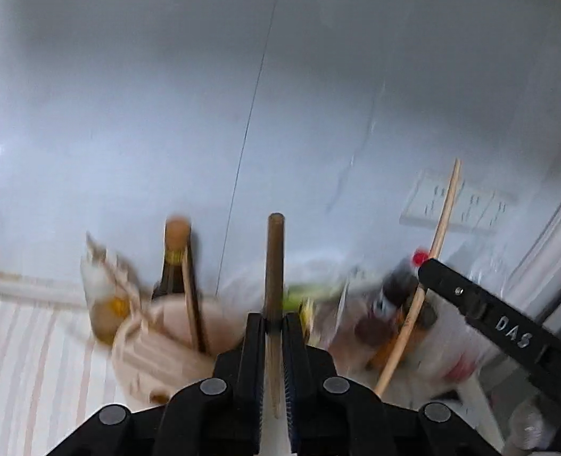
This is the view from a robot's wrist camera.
Query: At which pixel can you see a pale round utensil holder, and how far away, in millimetres? Not visible? Then just say 'n/a'.
Result: 162,344, 290 millimetres
Query: Do you see a striped mat anywhere? Reply YES or NO.
Result: YES
Query: Say how far the surface at 166,359 is from the dark wooden chopstick @ 275,264. No need to be exact. Not visible? Then just say 'n/a'.
Result: Approximately 205 millimetres
Query: Locate a dark bottle and estimate the distance from the camera (millimetres). Not visible? Then just say 'n/a'.
Result: 175,264, 397 millimetres
